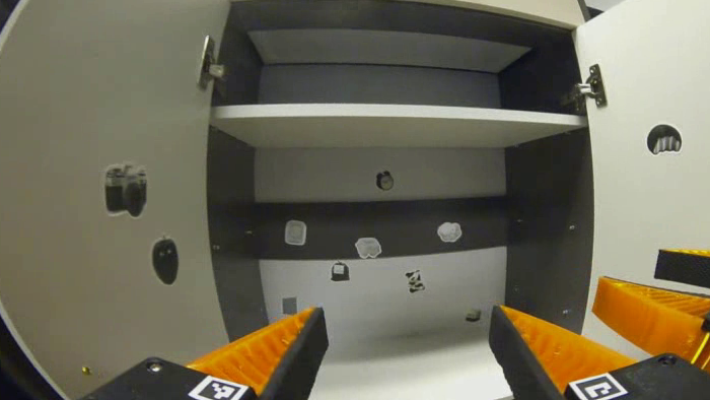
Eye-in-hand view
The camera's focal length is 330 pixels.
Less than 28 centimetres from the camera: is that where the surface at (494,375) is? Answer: no
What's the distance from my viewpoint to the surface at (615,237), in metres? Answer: Depth: 0.291 metres.
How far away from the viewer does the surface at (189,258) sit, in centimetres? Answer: 26.3 centimetres or so.
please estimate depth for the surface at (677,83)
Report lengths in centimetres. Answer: The camera is 17.2 centimetres from the surface at (677,83).
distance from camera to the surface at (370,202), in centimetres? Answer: Looks like 59.2 centimetres.
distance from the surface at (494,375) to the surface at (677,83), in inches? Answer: About 20.6 inches apart.
